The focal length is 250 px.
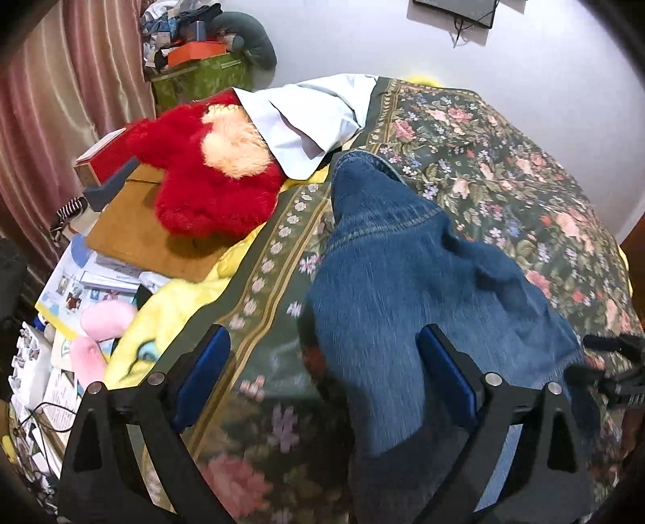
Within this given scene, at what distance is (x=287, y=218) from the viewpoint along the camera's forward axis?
0.228 metres

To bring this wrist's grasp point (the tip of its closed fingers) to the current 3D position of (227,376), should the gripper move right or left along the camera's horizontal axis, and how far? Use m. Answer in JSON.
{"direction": "left", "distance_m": 0.058}

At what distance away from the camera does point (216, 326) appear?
0.099 meters

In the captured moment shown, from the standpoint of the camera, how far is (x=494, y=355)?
4.15 inches

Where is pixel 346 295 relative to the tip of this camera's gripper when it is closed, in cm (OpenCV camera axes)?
(1.1, -1.8, -1.8)

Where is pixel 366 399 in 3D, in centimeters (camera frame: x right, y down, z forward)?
(1.8, 5.8, 9.0)

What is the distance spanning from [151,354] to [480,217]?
0.401 meters

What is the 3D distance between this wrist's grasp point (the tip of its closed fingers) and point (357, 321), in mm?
30

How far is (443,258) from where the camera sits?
0.123m

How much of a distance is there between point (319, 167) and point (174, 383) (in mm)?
343

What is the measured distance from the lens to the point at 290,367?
143 millimetres

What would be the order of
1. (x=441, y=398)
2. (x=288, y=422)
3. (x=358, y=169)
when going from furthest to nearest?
1. (x=358, y=169)
2. (x=288, y=422)
3. (x=441, y=398)

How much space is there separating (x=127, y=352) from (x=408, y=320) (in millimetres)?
230

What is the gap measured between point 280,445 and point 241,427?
2.6 cm

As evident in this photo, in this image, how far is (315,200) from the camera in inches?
9.70

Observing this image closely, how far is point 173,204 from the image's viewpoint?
0.244 m

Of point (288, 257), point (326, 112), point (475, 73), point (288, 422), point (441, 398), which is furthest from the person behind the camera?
point (475, 73)

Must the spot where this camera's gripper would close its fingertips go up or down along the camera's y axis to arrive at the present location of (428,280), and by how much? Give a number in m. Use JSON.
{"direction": "up", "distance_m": 0.024}

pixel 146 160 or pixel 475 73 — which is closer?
pixel 146 160

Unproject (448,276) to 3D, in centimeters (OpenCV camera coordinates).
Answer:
(6.8, 0.9, 12.1)

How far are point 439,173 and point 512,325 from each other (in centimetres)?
30.0

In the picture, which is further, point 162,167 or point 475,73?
point 475,73

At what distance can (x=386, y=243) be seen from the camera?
0.122m

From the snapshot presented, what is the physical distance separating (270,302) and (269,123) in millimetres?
291

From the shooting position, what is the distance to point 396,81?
51.6 centimetres

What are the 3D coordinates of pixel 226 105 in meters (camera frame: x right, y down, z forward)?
(-0.150, -0.240, 0.310)
